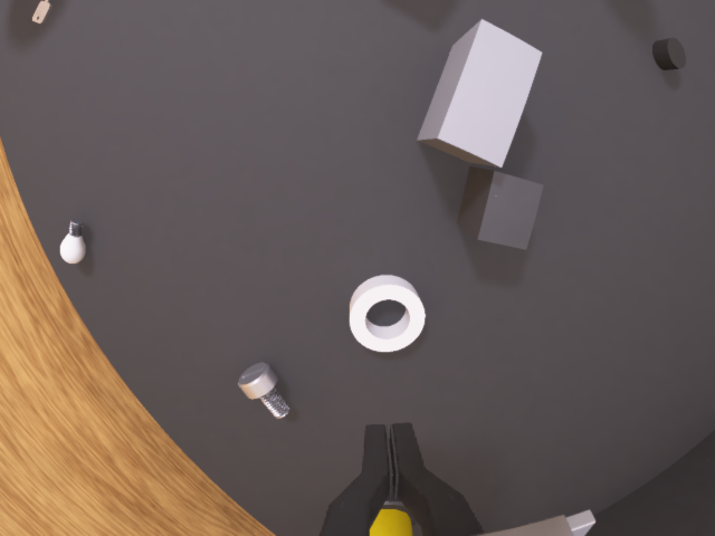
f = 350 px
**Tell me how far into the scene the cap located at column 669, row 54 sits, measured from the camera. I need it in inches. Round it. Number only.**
7

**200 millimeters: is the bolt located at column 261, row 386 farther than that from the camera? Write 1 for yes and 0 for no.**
1

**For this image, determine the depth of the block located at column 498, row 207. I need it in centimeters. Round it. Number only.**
19

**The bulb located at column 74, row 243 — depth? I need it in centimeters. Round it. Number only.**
22

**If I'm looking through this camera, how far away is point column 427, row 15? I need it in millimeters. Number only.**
193

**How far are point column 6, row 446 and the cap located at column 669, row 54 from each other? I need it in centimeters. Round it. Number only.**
76

